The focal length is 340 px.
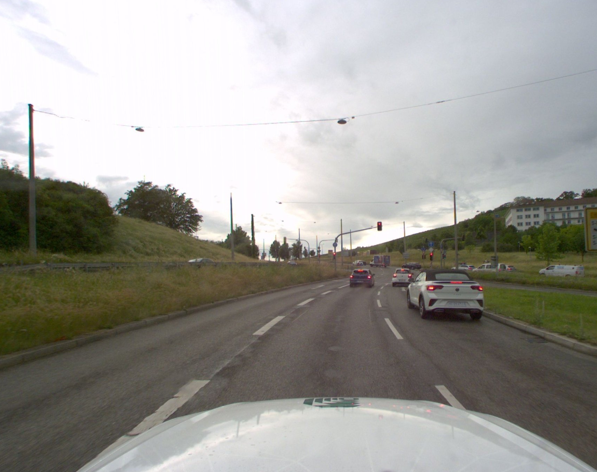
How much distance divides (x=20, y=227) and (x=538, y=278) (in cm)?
4399

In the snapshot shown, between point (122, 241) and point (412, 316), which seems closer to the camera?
point (412, 316)

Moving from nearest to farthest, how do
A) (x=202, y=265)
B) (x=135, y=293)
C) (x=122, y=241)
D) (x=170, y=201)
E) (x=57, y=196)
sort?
(x=135, y=293) → (x=202, y=265) → (x=57, y=196) → (x=122, y=241) → (x=170, y=201)

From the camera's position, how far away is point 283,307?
1287 cm

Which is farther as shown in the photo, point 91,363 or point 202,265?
point 202,265

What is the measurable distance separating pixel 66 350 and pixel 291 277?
68.4ft

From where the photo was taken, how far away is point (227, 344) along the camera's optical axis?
22.2ft

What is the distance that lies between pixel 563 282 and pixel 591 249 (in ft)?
72.2

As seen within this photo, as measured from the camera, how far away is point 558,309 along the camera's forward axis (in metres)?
10.7

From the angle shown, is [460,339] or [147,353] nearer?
[147,353]

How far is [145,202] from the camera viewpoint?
6583 cm

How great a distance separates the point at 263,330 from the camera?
824cm

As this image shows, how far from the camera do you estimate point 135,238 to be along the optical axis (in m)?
42.5

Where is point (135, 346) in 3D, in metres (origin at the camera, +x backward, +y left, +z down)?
(-6.79, 3.19, 2.16)

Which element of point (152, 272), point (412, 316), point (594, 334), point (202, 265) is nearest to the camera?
point (594, 334)

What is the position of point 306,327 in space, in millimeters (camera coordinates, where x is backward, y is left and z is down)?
(-8473, -232, 2327)

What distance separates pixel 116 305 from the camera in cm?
896

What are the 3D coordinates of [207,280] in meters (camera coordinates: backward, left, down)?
(-16.21, 4.21, 2.10)

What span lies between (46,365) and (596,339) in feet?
32.2

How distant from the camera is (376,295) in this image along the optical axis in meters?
18.1

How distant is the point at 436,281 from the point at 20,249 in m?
28.1

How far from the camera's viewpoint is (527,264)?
58.0 meters

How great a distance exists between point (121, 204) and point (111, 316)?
62.8m
